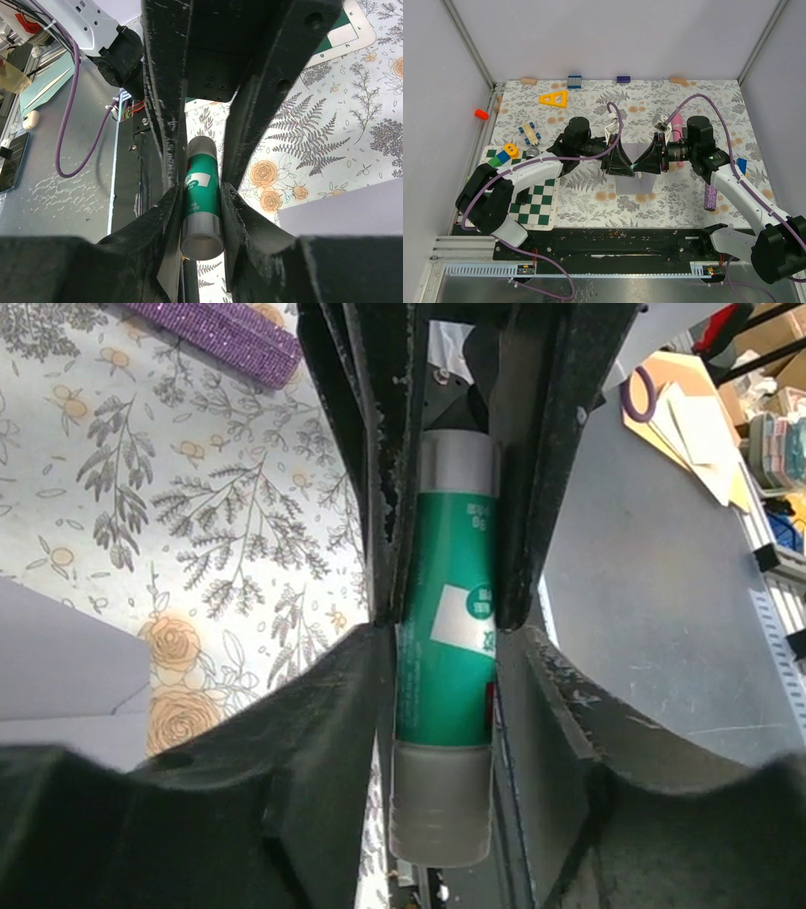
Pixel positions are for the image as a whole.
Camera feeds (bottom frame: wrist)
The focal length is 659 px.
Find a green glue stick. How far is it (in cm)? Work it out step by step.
Pixel: (446, 641)
Endpoints: (438, 867), (451, 431)
Apparent size = √((451 - 438)² + (867 - 431)²) = 436 px
Actual size ≈ 8.1 cm
Distance = focal length · actual size / apparent size = 659 · 8.1 / 436 = 12.2 cm
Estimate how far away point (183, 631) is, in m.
0.329
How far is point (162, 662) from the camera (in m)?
0.315
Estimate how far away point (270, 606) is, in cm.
36.5
